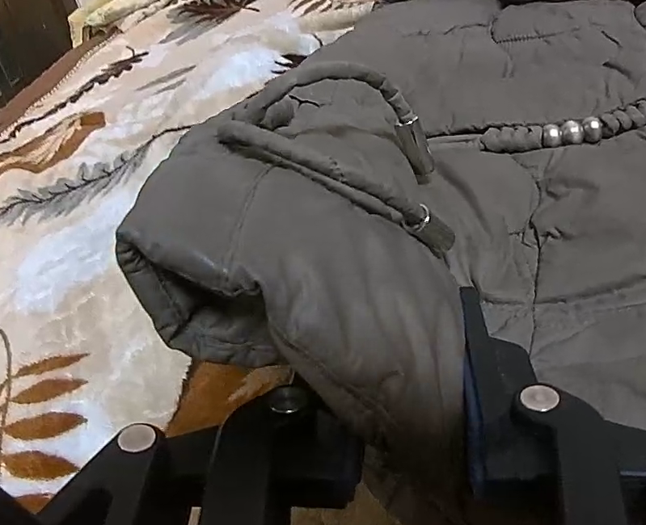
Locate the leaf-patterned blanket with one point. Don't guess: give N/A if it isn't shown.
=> (38,279)
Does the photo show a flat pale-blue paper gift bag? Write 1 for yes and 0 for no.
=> 0
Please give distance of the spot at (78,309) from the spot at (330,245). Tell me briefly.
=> The distance is about 7.3 inches.
